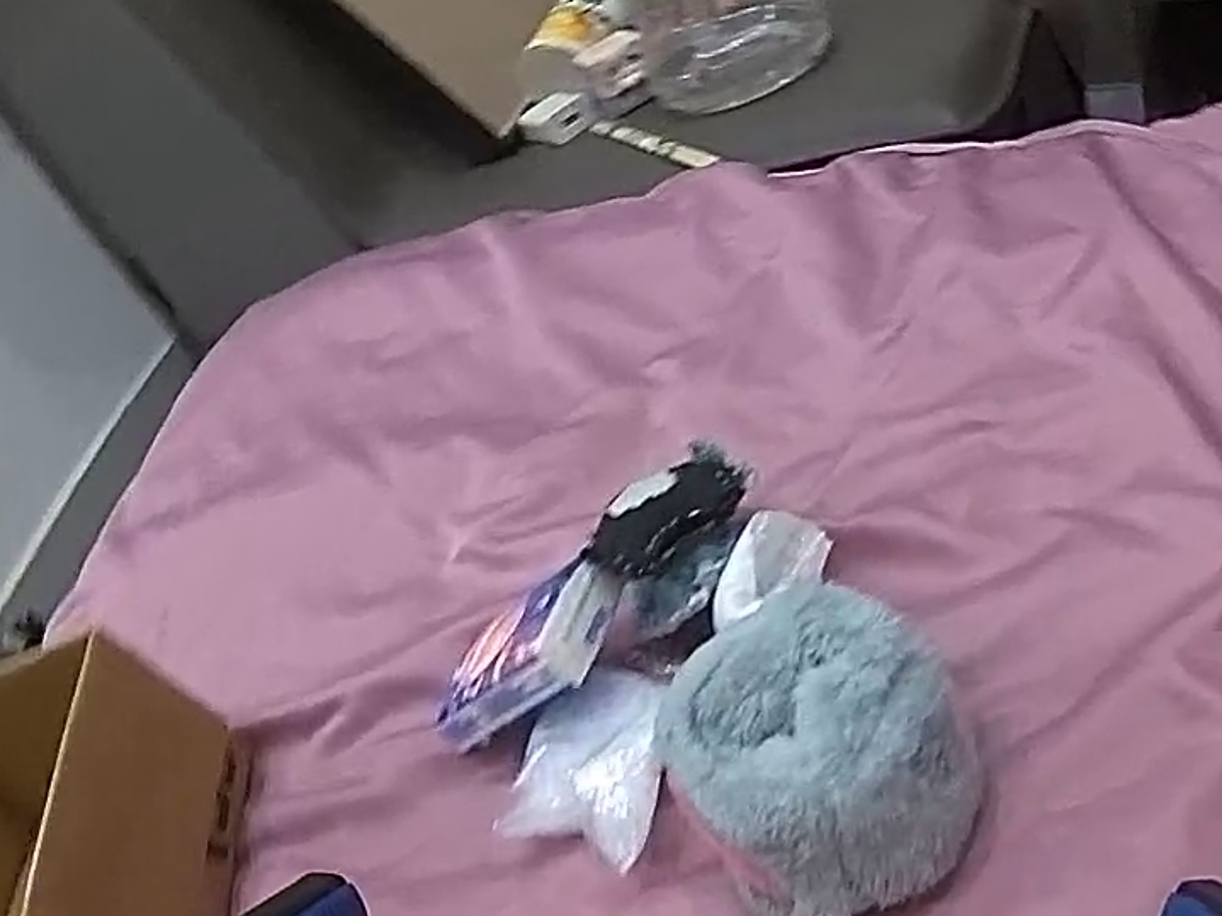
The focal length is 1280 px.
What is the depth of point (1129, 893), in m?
0.318
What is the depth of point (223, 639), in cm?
55.6
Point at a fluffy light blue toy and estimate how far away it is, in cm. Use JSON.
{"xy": [811, 736], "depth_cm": 32.4}
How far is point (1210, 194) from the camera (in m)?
0.455
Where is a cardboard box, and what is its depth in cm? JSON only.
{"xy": [56, 806], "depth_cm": 38.5}
